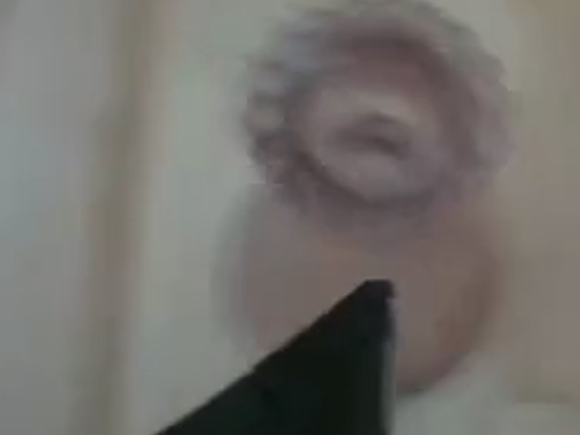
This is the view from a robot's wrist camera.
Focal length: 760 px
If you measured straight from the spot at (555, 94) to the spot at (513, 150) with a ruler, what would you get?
Straight line: 2.2 centimeters.
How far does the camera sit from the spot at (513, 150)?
It's 20.0 centimeters away.
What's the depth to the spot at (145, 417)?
18.6 centimeters, roughly.
